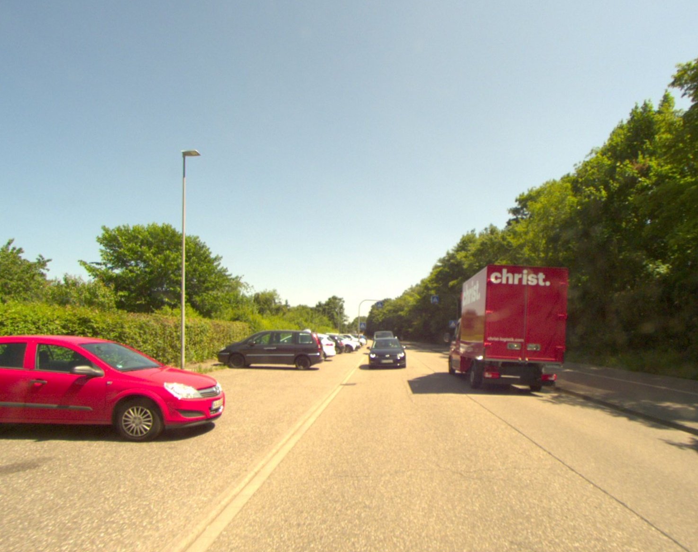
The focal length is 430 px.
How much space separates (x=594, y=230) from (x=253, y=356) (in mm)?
16673

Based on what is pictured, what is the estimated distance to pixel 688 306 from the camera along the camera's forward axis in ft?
46.4

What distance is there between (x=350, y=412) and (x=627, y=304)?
508 inches

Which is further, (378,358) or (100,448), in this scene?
(378,358)

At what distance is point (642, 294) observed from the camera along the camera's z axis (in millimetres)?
16148

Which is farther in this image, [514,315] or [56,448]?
[514,315]

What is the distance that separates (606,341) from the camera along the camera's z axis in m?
19.6

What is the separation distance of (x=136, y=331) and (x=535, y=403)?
42.8ft

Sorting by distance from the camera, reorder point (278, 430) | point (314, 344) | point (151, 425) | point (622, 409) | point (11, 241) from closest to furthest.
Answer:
point (151, 425) < point (278, 430) < point (622, 409) < point (314, 344) < point (11, 241)

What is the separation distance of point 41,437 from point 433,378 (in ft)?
42.1

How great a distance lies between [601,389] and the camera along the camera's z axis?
12574 millimetres

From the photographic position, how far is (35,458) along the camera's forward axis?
5739 millimetres

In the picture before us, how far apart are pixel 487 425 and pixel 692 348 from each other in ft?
37.7

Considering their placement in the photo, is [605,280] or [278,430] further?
[605,280]

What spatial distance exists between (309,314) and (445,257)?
2283cm

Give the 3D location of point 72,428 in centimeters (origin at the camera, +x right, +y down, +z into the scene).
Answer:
(-377, 211, 600)

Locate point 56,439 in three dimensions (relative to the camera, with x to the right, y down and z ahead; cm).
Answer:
(-447, 254, 671)

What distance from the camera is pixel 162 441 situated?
237 inches

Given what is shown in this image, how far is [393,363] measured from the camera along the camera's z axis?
65.5 feet

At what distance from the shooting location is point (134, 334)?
14.9 metres

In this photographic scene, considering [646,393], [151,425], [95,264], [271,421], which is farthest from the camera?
[95,264]

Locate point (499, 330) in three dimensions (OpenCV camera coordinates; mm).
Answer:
(3654, 1324, 10089)

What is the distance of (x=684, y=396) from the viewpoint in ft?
34.8
